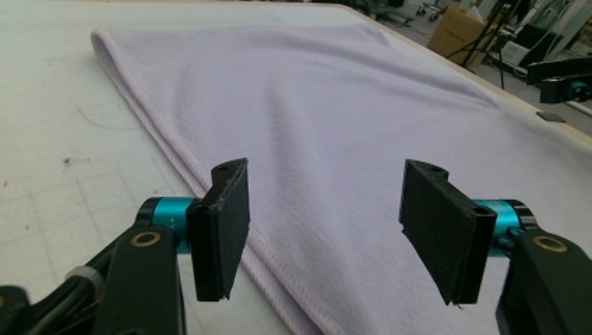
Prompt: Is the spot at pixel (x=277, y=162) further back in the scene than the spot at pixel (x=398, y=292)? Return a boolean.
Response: true

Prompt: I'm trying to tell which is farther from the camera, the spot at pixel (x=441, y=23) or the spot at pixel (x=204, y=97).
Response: spot at pixel (x=441, y=23)

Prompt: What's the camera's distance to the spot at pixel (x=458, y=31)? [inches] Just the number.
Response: 100.1

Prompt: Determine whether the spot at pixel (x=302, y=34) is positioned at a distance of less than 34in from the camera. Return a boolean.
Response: true

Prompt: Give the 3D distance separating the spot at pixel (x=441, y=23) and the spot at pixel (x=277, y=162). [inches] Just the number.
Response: 119.0

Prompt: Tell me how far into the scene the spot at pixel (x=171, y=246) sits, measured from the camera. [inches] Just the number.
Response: 2.5

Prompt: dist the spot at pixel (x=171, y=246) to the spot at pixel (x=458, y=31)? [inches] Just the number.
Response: 121.1

